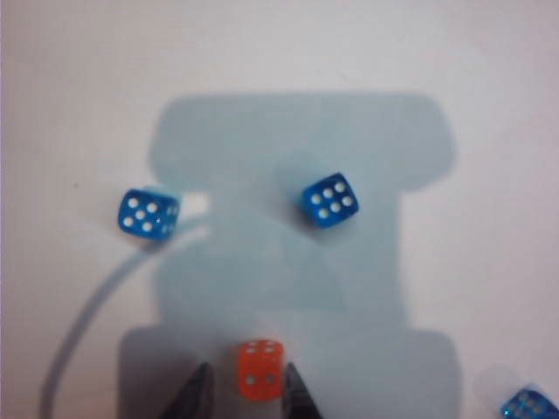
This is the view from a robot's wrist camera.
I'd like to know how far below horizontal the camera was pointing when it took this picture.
88°
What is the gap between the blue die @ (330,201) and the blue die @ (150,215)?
3.4 cm
